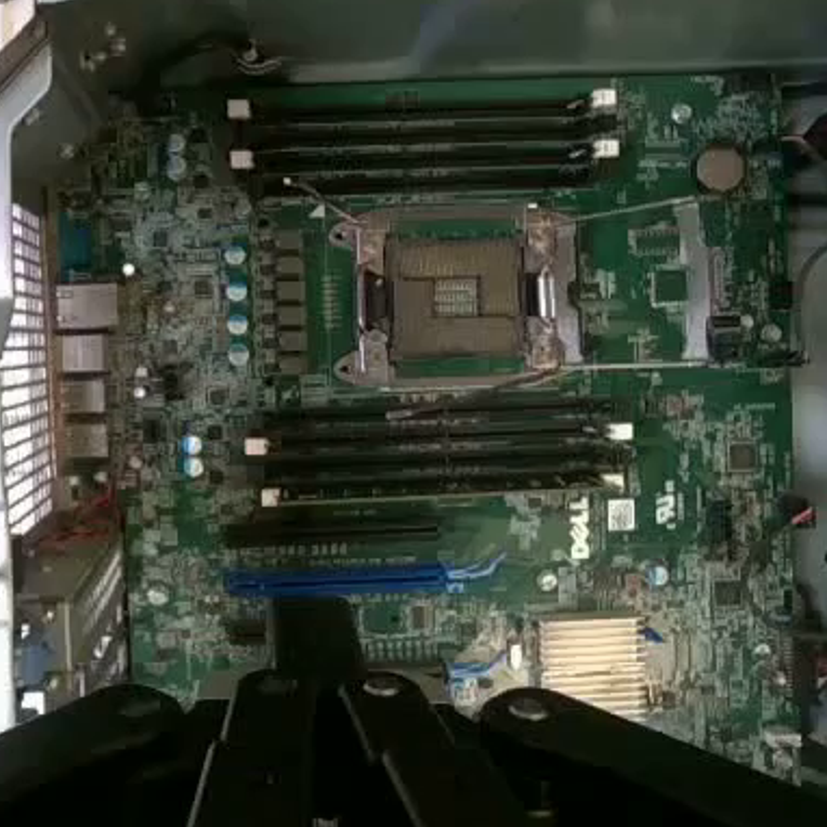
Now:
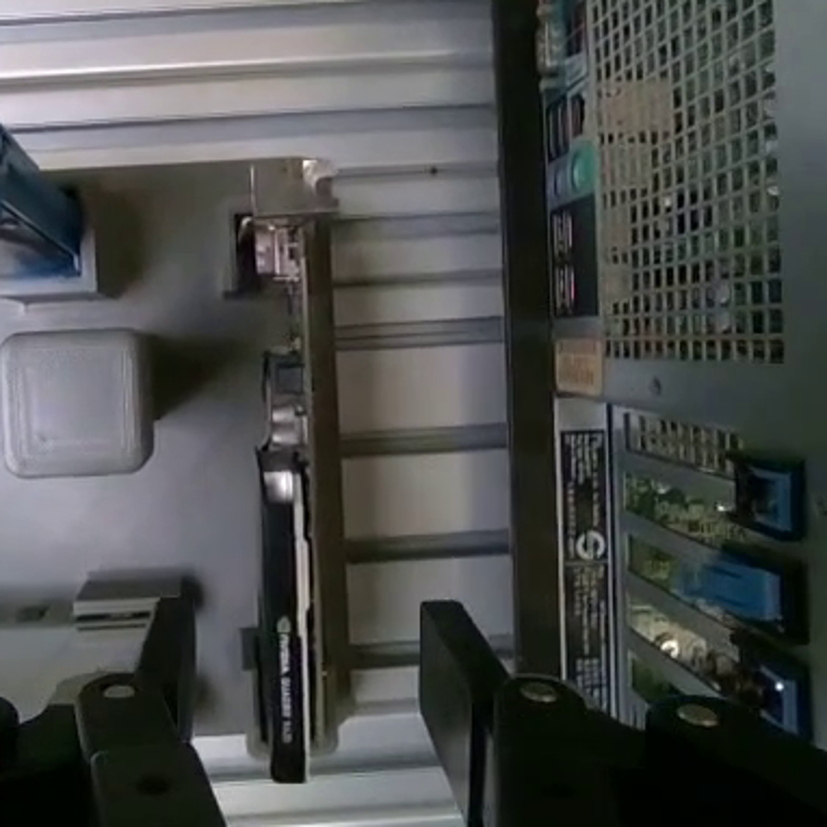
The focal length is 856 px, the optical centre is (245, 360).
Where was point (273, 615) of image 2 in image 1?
out of view
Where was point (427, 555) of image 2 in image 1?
out of view
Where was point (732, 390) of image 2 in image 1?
hidden
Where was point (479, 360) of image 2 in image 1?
hidden
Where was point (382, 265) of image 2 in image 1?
out of view
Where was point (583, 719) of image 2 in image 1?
on the gripper
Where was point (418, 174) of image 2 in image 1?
out of view
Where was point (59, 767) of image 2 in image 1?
on the gripper
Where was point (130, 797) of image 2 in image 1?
on the gripper
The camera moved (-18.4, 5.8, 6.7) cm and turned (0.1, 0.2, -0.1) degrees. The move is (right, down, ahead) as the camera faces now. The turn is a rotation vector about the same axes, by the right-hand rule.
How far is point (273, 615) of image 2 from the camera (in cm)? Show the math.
Match in image 1: out of view, so can't triangulate
Estimated depth ≈ 23.5 cm
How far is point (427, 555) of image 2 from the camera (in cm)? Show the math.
Match in image 1: out of view, so can't triangulate
Estimated depth ≈ 31.4 cm
